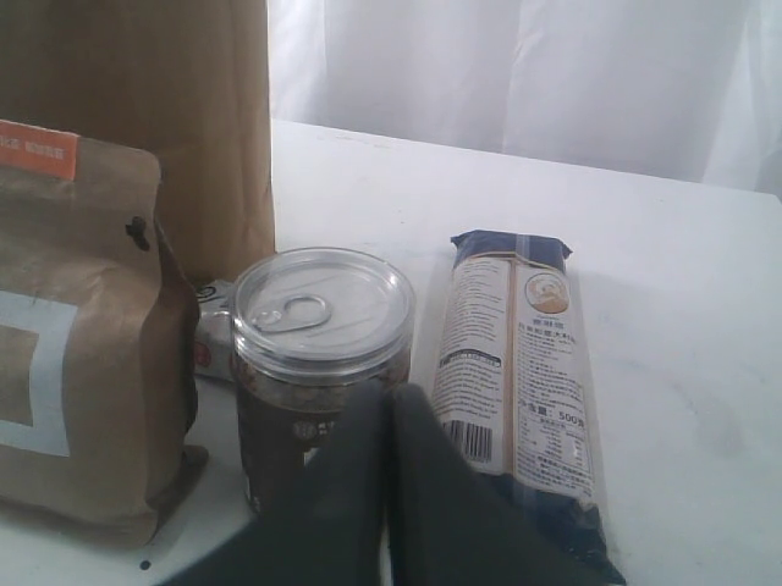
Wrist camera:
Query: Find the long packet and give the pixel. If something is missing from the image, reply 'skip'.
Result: x=519, y=354
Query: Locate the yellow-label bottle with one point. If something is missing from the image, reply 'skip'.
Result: skip
